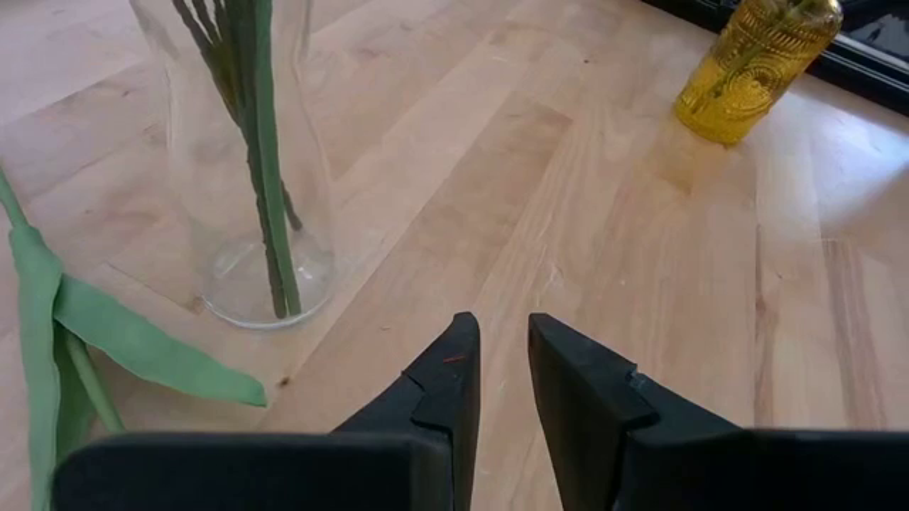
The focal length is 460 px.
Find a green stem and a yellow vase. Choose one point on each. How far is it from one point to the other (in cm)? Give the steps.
Green stem: pixel (95, 391), depth ≈ 14.7 cm
Yellow vase: pixel (777, 34), depth ≈ 30.6 cm
Offset across the image ≈ 38.5 cm
Depth offset = 30.6 - 14.7 = 15.9 cm
Distance = √(offset across the image² + depth offset²) = √(38.5² + 15.9²) = 41.7 cm
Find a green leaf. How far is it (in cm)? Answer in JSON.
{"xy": [156, 356], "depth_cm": 15.0}
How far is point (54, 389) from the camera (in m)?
0.142
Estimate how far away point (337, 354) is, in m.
0.184
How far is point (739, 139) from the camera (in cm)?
35.8
